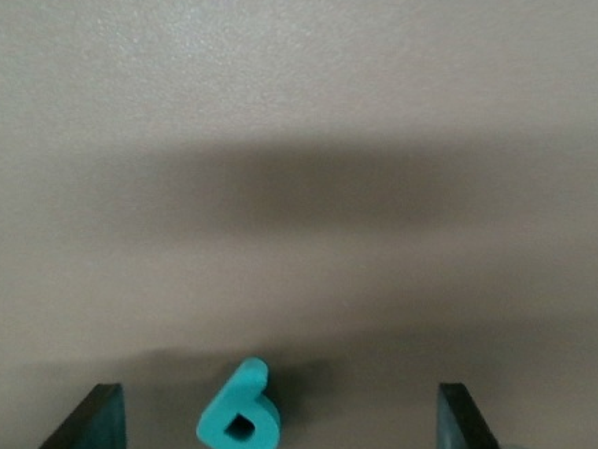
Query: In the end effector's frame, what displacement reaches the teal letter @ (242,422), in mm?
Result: Looks like 15 mm left, 18 mm down and 16 mm forward.
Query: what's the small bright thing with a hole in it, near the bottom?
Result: a teal number 6
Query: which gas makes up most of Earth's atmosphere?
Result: nitrogen
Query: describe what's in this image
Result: A teal number-shaped piece sits on a plain greyish-beige surface between two dark gripper fingertips at the bottom edge, with soft shadows across the surface.
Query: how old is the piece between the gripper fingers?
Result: Can't tell its age from a photo.
